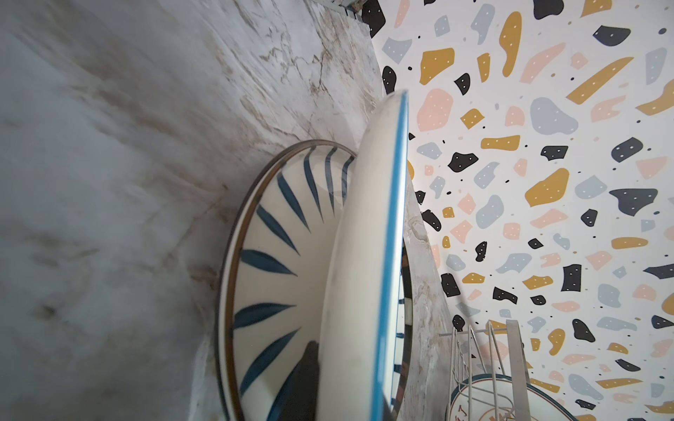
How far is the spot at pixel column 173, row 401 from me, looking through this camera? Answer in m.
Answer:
0.10 metres.
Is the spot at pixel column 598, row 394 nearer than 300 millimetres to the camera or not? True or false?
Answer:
False.
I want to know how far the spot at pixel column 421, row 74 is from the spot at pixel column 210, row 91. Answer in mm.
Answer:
356 millimetres.
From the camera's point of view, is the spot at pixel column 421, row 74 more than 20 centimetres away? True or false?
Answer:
True.
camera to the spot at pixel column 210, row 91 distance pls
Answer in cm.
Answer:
14 centimetres.
